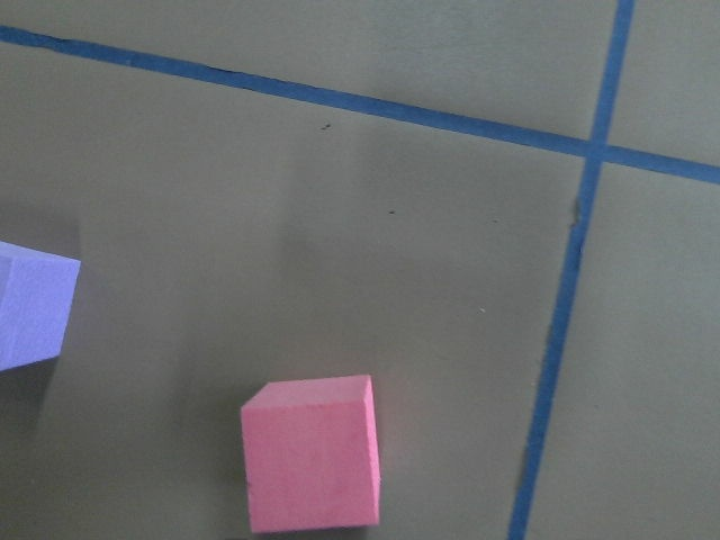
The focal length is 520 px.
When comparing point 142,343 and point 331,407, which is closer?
point 331,407

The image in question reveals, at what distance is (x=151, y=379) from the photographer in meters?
0.316

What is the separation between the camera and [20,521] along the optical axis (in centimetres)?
31.8

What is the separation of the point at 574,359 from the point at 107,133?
1.026 ft

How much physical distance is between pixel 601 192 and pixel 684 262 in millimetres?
63

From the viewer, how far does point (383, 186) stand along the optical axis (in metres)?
0.312

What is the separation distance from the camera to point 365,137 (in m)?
0.312

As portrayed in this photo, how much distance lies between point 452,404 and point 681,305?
0.145 meters

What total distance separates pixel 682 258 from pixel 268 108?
26.0 cm

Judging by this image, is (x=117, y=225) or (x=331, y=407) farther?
(x=117, y=225)

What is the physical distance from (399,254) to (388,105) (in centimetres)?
9.0

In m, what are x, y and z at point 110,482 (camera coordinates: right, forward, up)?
(-0.153, 0.316, -0.130)

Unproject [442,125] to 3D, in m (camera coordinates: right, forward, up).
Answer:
(0.048, 0.311, 0.085)

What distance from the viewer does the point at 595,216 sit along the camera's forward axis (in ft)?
1.004

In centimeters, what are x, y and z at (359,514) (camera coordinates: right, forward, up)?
(-0.1, 24.9, -11.8)

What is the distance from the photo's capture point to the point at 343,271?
1.023 ft

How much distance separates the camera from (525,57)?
30.9 cm

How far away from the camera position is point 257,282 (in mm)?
314

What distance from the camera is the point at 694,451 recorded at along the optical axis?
0.302 metres

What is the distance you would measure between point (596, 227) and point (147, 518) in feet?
1.050

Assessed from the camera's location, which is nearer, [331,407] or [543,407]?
[331,407]
